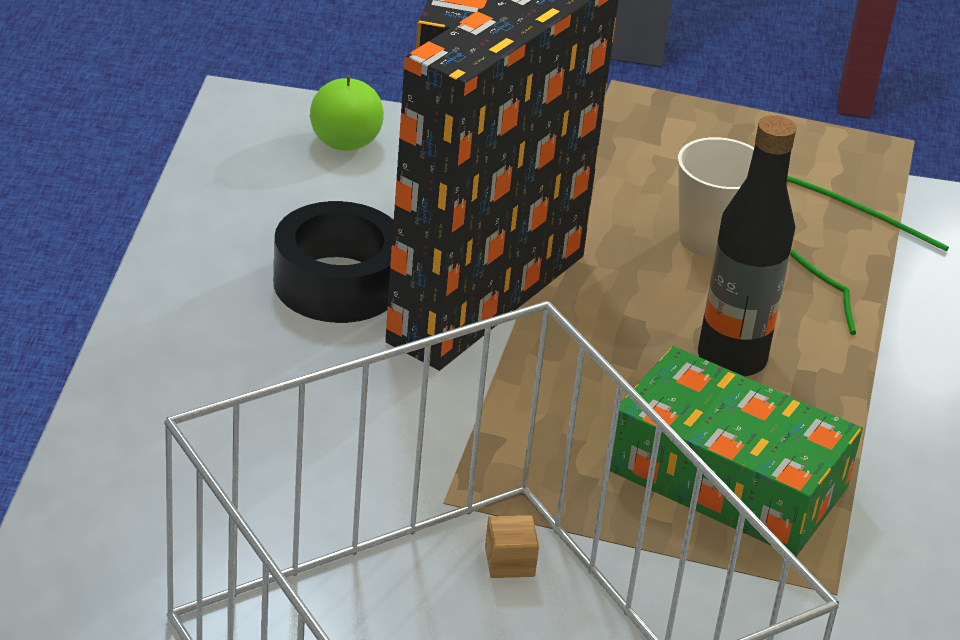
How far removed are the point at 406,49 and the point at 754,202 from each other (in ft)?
7.132

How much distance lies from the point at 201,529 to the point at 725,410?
1.488 ft

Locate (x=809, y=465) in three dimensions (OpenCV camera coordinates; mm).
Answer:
(249, 110, 1638)

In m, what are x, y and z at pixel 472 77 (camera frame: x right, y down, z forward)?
(-0.006, -0.182, 1.626)

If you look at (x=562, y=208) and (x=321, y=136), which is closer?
(x=562, y=208)

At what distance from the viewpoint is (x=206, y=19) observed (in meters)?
3.861

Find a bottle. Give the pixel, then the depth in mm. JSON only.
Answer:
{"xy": [751, 257], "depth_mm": 1742}

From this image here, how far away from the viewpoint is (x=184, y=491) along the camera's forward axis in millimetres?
1654

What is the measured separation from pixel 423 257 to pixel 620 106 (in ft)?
1.543

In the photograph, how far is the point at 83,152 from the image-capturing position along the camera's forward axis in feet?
11.487

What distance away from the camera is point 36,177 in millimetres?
3436

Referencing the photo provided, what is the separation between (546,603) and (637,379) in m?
0.278

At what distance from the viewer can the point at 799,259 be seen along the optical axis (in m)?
1.951

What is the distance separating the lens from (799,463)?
1.639 metres

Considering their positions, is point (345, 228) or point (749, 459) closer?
point (749, 459)

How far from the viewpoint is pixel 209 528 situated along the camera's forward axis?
1.625m

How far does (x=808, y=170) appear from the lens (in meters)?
2.075

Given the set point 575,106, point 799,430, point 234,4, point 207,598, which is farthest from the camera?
point 234,4
